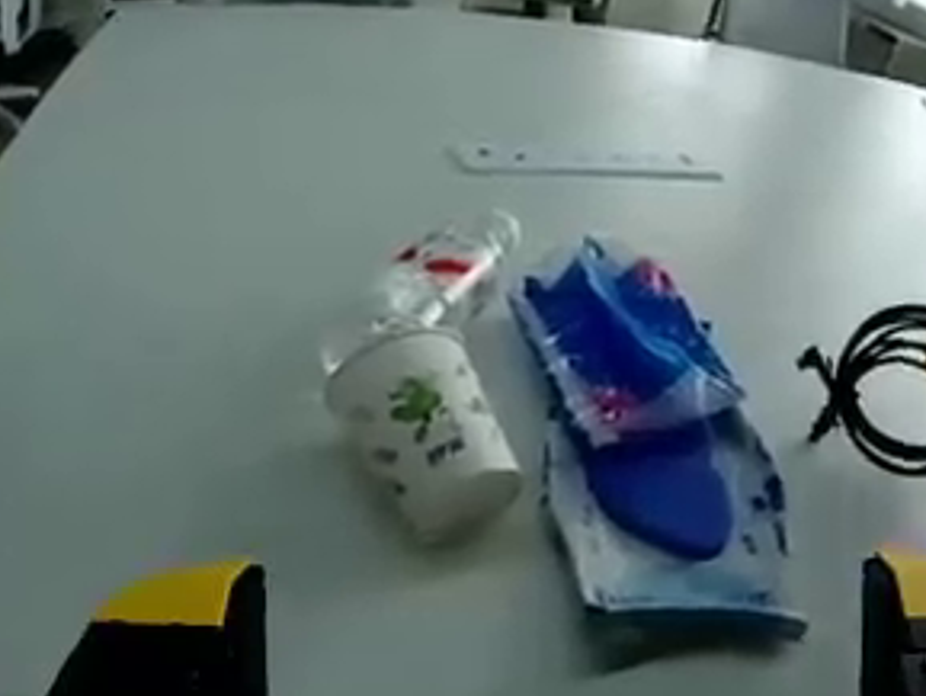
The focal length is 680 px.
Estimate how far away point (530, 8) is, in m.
3.37
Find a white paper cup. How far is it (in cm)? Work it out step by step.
Position in the image: (411, 408)
Edges: (379, 342), (470, 525)
Apparent size = sqrt((470 - 379)**2 + (525 - 342)**2) = 204 px
Physical size ~ 9.1 cm
Depth = focal length * physical size / apparent size = 680 * 9.1 / 204 = 30.3 cm
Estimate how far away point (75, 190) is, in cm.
44.0
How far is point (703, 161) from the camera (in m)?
0.74
